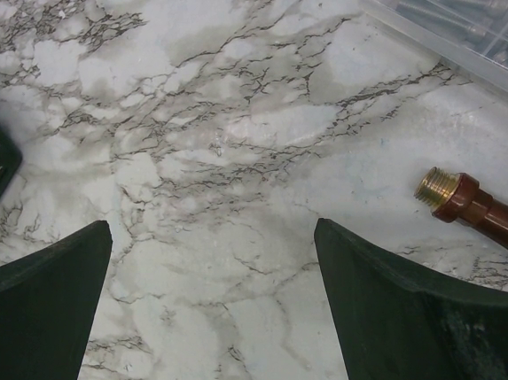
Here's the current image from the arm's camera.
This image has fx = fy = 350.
tool tip to the brown tap: 4.9 in
